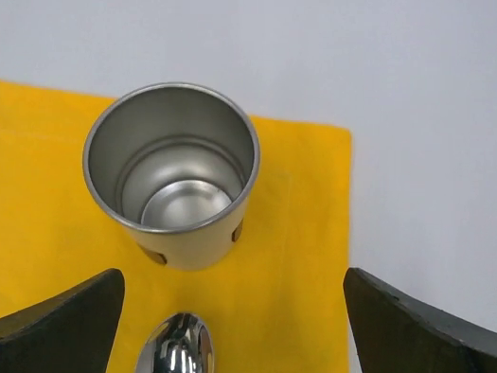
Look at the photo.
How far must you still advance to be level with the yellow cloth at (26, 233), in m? Only counting the approach direction, the yellow cloth at (26, 233) is forward of the fingertip plane by 0.067 m.
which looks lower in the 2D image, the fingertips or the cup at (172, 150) In the 2D image, the fingertips appear lower than the cup at (172, 150).
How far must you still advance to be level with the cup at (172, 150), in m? Only counting the approach direction, the cup at (172, 150) is forward of the fingertip plane by 0.093 m.
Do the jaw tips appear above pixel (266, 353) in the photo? Yes.
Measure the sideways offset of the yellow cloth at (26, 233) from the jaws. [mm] The side offset from the fingertips to the yellow cloth at (26, 233) works out to 133 mm to the left.
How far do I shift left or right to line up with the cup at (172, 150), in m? Centering the tool tip on the cup at (172, 150) calls for a sideways translation of 0.037 m to the left.
